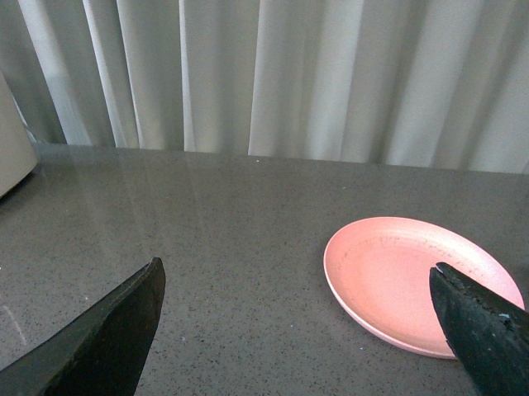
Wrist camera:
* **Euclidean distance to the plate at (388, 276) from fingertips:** 0.363 metres
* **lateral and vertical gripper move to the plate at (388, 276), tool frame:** right: 0.151 metres, down: 0.225 metres
